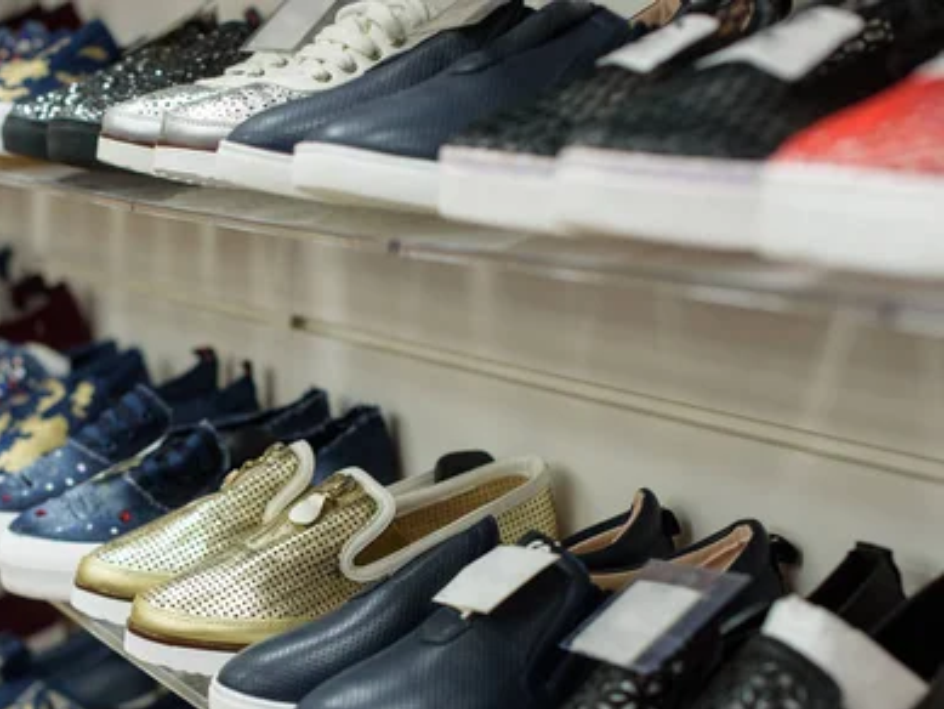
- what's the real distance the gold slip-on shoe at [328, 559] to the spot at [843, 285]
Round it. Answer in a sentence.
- The distance separating the gold slip-on shoe at [328, 559] and the spot at [843, 285] is roughly 0.4 m.
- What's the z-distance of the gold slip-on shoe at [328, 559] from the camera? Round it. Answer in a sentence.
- The camera sees the gold slip-on shoe at [328, 559] at a depth of 1.4 m.
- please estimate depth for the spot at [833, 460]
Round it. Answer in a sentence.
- In this image, the depth of the spot at [833, 460] is roughly 1.3 m.
